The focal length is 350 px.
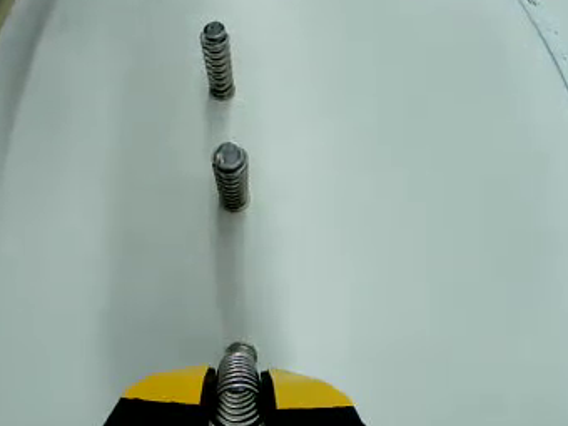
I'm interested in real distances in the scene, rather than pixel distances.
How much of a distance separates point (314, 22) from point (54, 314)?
0.28 metres

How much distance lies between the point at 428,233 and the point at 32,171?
0.26 metres

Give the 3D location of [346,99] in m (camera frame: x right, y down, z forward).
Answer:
(0.044, -0.076, 0.229)

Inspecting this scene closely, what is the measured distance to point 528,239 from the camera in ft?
0.71

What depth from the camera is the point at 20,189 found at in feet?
0.62

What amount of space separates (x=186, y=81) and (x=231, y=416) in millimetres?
205

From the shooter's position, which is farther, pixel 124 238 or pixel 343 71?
pixel 343 71

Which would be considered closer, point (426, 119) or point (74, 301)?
point (74, 301)

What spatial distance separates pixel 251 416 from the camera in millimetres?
95

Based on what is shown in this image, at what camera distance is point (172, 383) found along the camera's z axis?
3.55 inches

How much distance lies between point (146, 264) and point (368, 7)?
0.26 meters

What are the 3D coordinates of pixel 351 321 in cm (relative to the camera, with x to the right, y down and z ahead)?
(3.9, 6.0, 19.0)

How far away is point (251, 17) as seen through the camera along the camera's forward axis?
0.24 m

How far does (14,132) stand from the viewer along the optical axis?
19.9 centimetres

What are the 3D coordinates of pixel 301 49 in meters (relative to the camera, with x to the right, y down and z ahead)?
(0.016, -0.118, 0.237)

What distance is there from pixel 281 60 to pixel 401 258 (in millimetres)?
153

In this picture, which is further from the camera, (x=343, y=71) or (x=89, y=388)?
(x=343, y=71)

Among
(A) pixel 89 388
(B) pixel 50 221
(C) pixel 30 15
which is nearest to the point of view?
(A) pixel 89 388

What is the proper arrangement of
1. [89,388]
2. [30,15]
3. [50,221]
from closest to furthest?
[89,388]
[50,221]
[30,15]

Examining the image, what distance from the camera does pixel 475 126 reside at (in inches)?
9.29

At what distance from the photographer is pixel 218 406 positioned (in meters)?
0.09

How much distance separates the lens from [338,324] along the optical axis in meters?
0.19

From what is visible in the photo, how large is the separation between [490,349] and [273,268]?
15.6 cm
